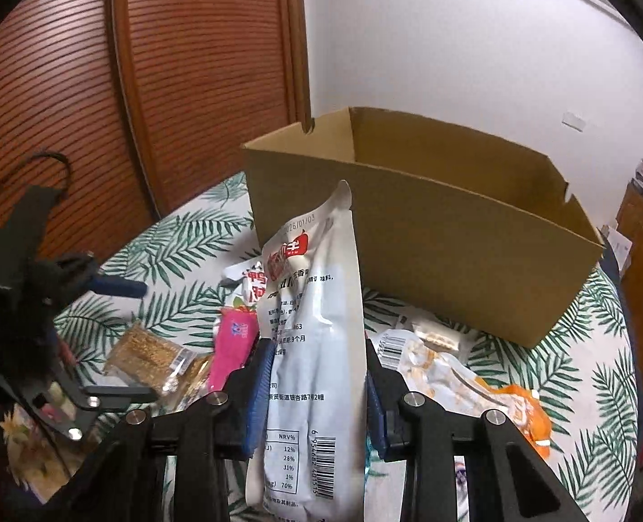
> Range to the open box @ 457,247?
18.2 cm
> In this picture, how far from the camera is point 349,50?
161.3 cm
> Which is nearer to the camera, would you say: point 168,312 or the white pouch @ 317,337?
the white pouch @ 317,337
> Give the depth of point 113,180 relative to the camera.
59.1 cm
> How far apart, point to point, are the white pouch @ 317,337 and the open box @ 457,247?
13.5 cm
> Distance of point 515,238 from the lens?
15.1 cm
